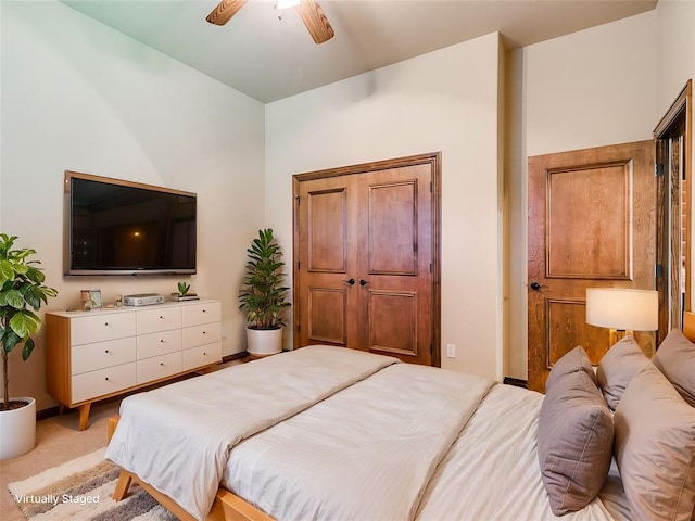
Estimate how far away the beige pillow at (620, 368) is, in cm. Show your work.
Endpoints: (628, 336), (612, 410)
Physical span ≈ 30.7 cm
Span in the image = sqrt((628 - 612)^2 + (410 - 336)^2) = 76 px
Focal length ≈ 370 px
Depth = focal length * physical span / span in the image = 370 * 30.7 / 76 = 149.5 cm
